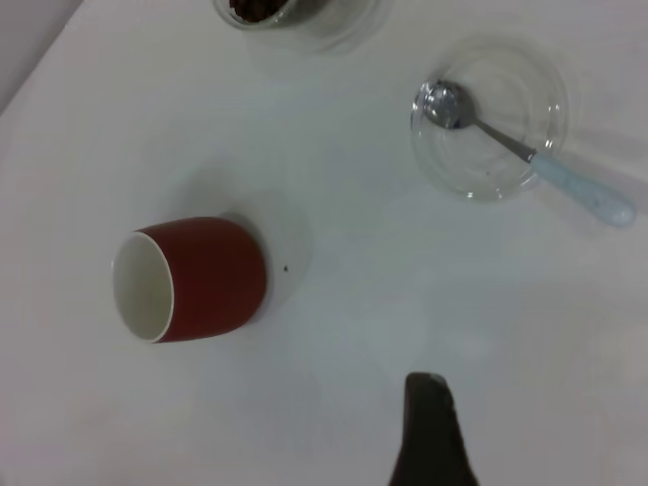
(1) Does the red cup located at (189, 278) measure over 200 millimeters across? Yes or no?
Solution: No
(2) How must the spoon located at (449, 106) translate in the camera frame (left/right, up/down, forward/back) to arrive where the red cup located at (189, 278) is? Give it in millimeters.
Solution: left: 164, down: 103 and forward: 62
